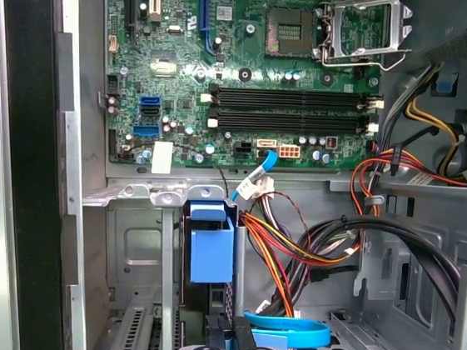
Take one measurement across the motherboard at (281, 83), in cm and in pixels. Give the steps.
Real size ≈ 24.3 cm
Edge pixels: (107, 82), (378, 85)
Apparent size = √((378 − 107)² + (85 − 82)²) = 271 px
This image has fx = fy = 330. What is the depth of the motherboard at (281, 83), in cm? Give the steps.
Distance = focal length × real size / apparent size = 330 × 24.3 / 271 = 29.6 cm
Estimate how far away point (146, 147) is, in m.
0.29
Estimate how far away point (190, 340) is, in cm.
17.0
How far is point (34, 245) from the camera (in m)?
0.14
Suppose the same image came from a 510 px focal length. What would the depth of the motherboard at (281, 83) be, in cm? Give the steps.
Distance = focal length × real size / apparent size = 510 × 24.3 / 271 = 45.7 cm
